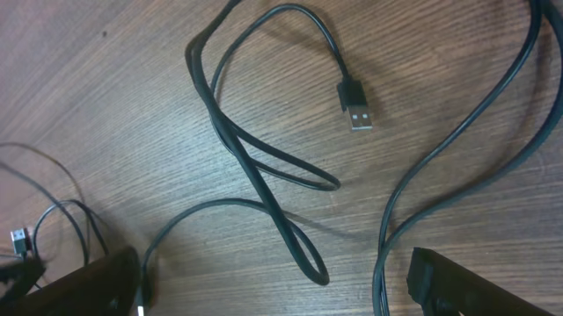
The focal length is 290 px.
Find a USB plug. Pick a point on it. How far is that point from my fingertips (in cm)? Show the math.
Where the fingertips would meet: at (278, 261), depth ~ 9.5 cm
USB plug: at (350, 89), depth ~ 15.9 cm
Ahead = object depth - fingertip depth = 15.9 - 9.5 = 6.4 cm
Right of the fingertips ~ 4.0 cm
Down from the fingertips ~ -7.3 cm
Straight-line distance = sqrt(ahead**2 + right**2 + down**2) = sqrt(6.4**2 + 4.0**2 + (-7.3)**2) = 10.5 cm
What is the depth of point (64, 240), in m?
0.318
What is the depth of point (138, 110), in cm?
24.4
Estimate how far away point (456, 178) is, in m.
0.148
